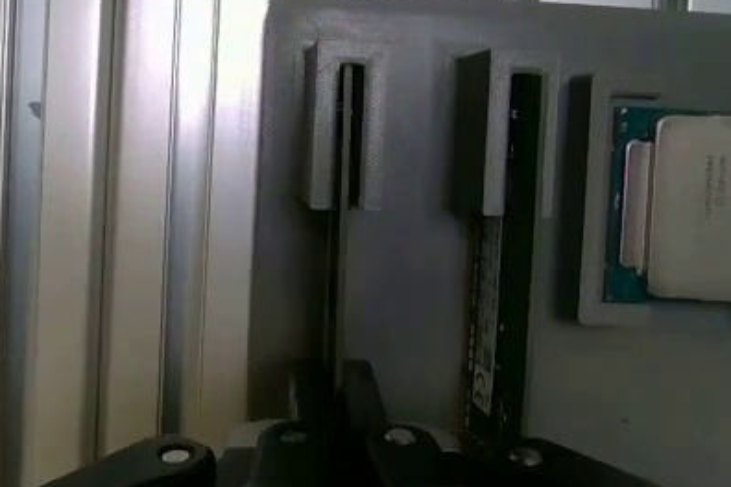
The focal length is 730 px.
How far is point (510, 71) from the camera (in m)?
0.148
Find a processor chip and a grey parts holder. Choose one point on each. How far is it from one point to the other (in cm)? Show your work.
Processor chip: at (717, 192), depth ~ 16.2 cm
Grey parts holder: at (730, 408), depth ~ 17.8 cm
Difference in the image plane ~ 5.6 cm
Depth difference = 17.8 - 16.2 = 1.6 cm
Distance = sqrt(difference in the image plane**2 + depth difference**2) = sqrt(5.6**2 + 1.6**2) = 5.8 cm
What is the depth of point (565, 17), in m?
0.173
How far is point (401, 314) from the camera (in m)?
0.171
